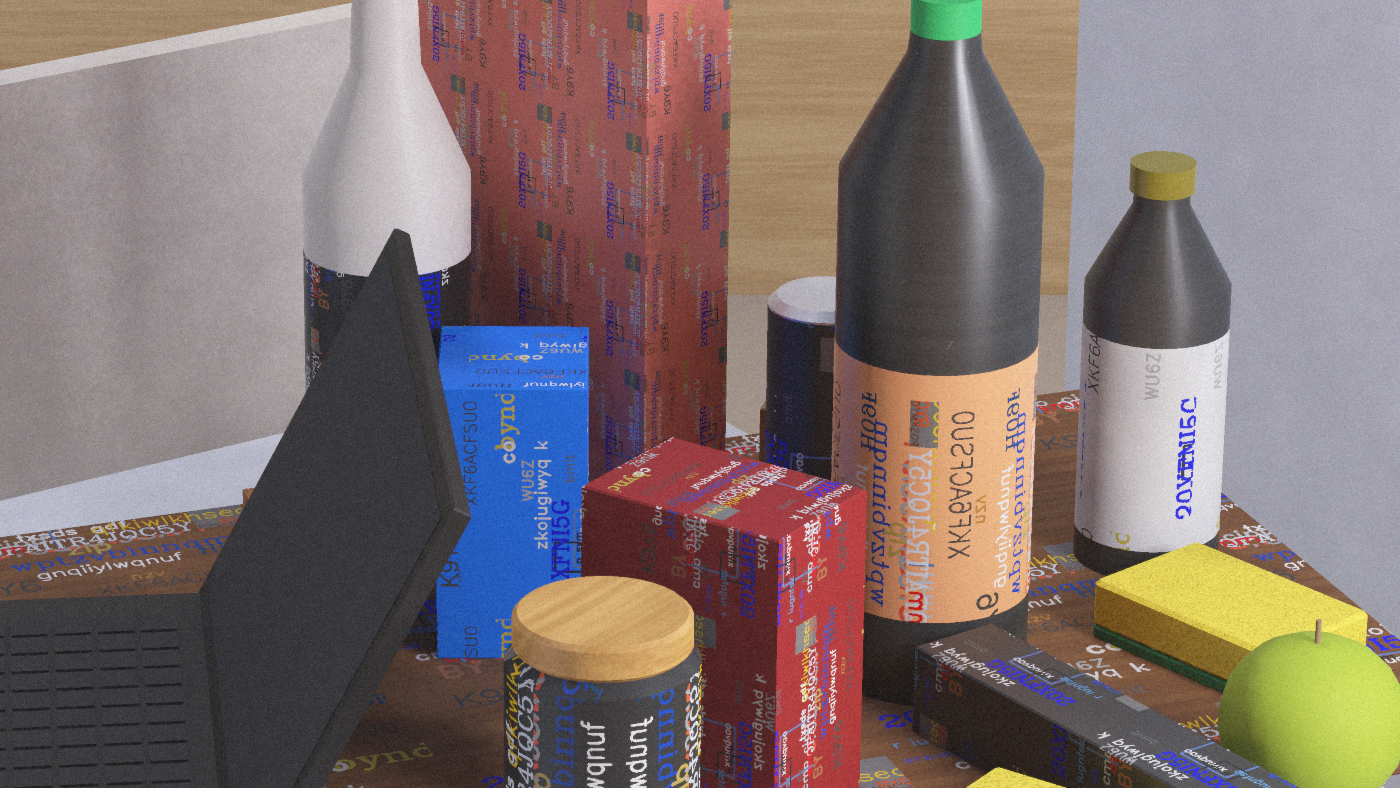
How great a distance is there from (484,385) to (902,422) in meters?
0.185

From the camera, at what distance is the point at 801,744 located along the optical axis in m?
2.169

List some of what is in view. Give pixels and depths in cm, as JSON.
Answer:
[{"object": "box", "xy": [512, 474], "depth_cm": 235.5}]

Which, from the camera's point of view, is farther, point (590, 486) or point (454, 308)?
point (454, 308)

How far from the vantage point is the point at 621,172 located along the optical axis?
2.399 meters

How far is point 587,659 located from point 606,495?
0.457ft

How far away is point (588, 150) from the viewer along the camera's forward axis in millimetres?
2410

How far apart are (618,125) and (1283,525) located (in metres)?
0.565

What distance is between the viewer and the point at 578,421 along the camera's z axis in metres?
2.346

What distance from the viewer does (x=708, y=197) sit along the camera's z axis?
7.948 ft

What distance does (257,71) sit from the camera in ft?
8.928

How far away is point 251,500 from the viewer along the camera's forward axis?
2404 millimetres

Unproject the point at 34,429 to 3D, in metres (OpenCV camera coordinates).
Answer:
(-0.335, 0.018, 2.713)

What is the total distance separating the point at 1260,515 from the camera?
2.817 meters

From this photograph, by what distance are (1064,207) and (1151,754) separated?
277.6 centimetres

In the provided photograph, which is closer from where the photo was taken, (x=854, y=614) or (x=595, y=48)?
(x=854, y=614)

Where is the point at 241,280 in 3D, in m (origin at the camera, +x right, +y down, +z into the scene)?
(-0.234, -0.058, 2.756)

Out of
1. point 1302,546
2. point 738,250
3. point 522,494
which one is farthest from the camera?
point 738,250
